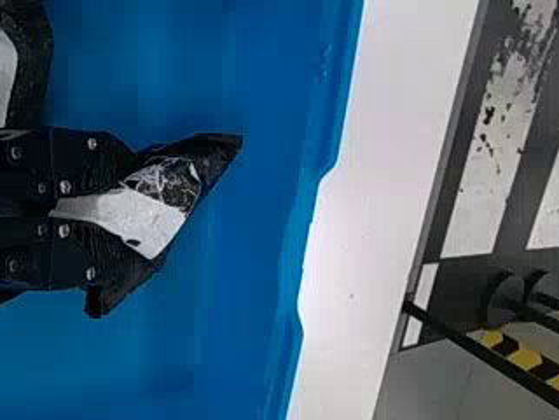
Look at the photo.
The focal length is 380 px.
range to the point at (233,359)	23.0cm.
viewer distance to the white label at (161,214)	17.3cm.
front-most of the point at (446,373), the point at (175,181)	The point at (175,181).
point-to-point distance the point at (537,280)–the point at (306,21)	257.8cm.
farther object (the point at (343,296) | the point at (537,280))	The point at (537,280).
range delta the point at (397,371) minus the point at (306,21)	163.7cm.
